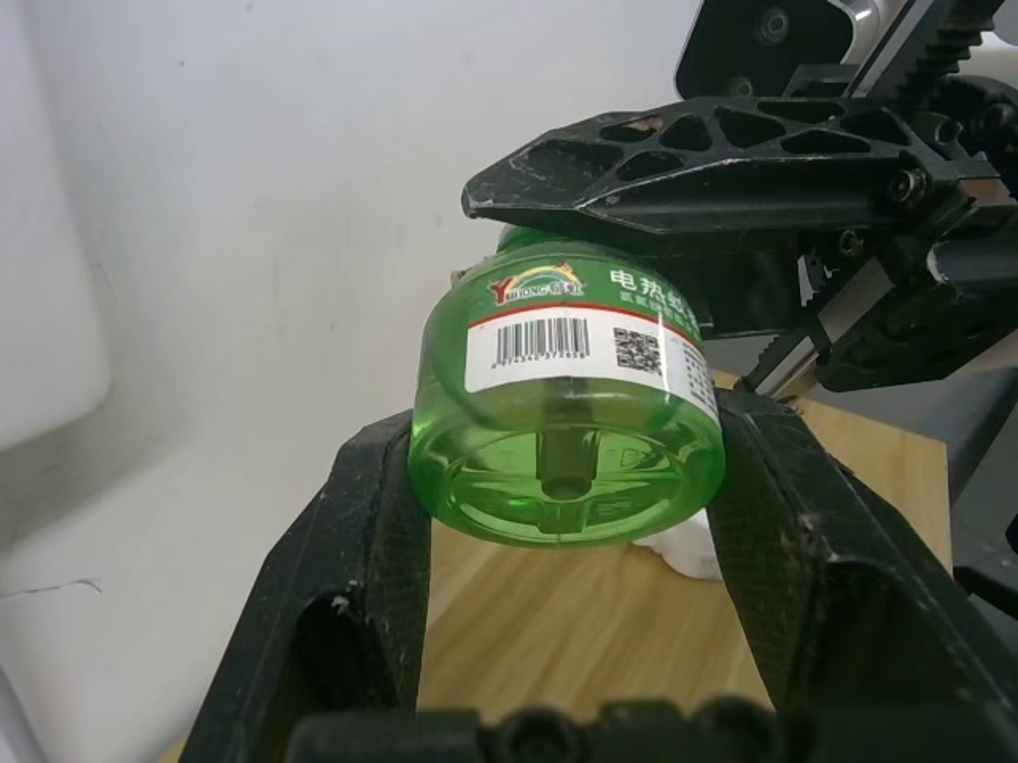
> check: width of the green translucent liquid bottle < 3 inches?
yes
> please estimate depth for the green translucent liquid bottle
A rough figure will do.
Roughly 3 inches.
> Need depth of the wooden table from the camera. A rough figure will do.
Roughly 13 inches.
> How far is the wooden table located from the green translucent liquid bottle? A rough figure will do.
12 inches
